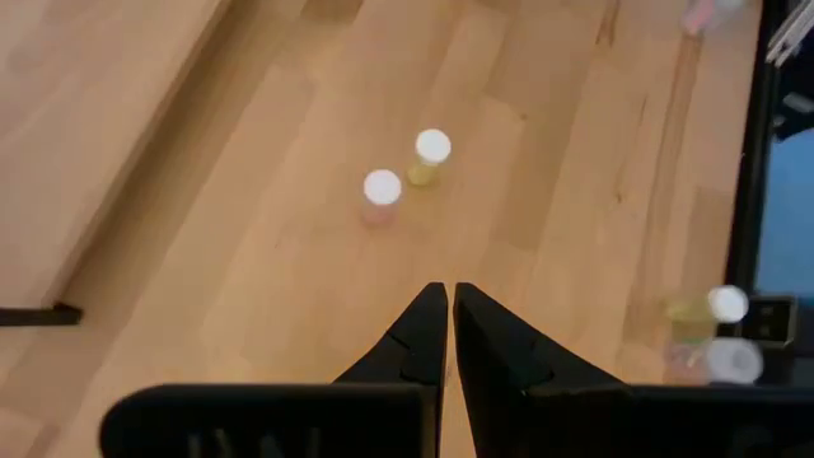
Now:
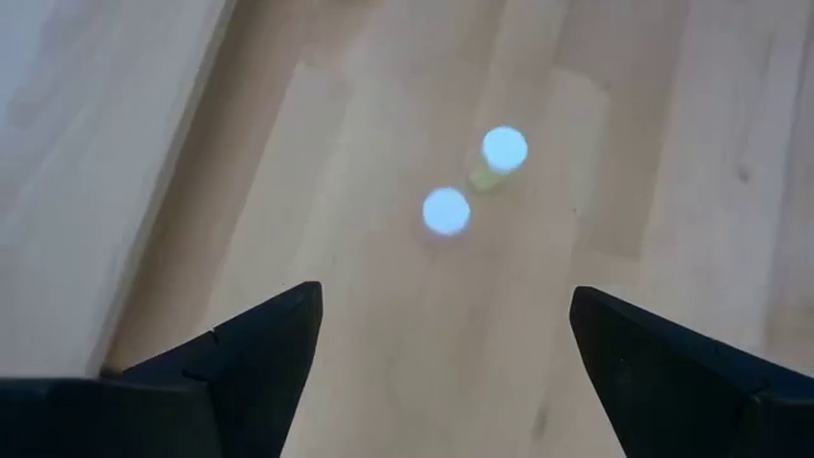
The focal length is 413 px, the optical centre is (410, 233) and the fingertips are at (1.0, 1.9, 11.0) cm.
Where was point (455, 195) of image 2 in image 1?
[392, 176]
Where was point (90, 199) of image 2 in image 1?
[75, 141]
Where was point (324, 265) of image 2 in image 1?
[275, 232]
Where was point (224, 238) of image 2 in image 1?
[187, 200]
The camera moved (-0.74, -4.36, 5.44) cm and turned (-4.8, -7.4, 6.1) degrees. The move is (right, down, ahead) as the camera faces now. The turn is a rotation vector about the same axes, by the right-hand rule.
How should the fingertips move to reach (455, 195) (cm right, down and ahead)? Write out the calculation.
Same point in image 1: (392, 176)
Lens distortion: small
Corrected for the turn = (392, 176) rotated by (4.8, 7.4, -6.1) degrees = (438, 140)
Disparity in y = 140 − 195 = -55 px
Pixels from centre = 140 − 233 = -93 px
Depth = (focal length × move down − pixels from centre × move ahead) / disparity = (413 × (-4.36) − (-93) × 5.44) / (-55) = (-1800.68 − (-505.92)) / (-55) = -1294.76 / (-55) = 23.5 cm
Right of the camera = (x − centre x) × depth / focal length = (455 − 410) × 23.5 / 413 = 2.6 cm
Down from the camera = (y − centre y) × depth / focal length = (195 − 233) × 23.5 / 413 = -2.2 cm
From the fingertips = (right, down, depth) − fingertips = (2.6, -2.2, 23.5) − (1.0, 1.9, 11.0) = (1.6, -4.1, 12.5) cm
Between the fingers? no
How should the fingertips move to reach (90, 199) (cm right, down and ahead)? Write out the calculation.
Same point in image 1: (75, 141)
Lens distortion: small
Corrected for the turn = (75, 141) rotated by (4.8, 7.4, -6.1) degrees = (142, 145)
Disparity in y = 145 − 199 = -54 px
Pixels from centre = 145 − 233 = -88 px
Depth = (focal length × move down − pixels from centre × move ahead) / disparity = (413 × (-4.36) − (-88) × 5.44) / (-54) = (-1800.68 − (-478.72)) / (-54) = -1321.96 / (-54) = 24.5 cm
Right of the camera ≈ -19.3 cm
Down from the camera ≈ -2.0 cm
From the fingertips = (right, down, depth) − fingertips = (-19.3, -2.0, 24.5) − (1.0, 1.9, 11.0) = (-20.3, -3.9, 13.5) cm
Between the fingers? no
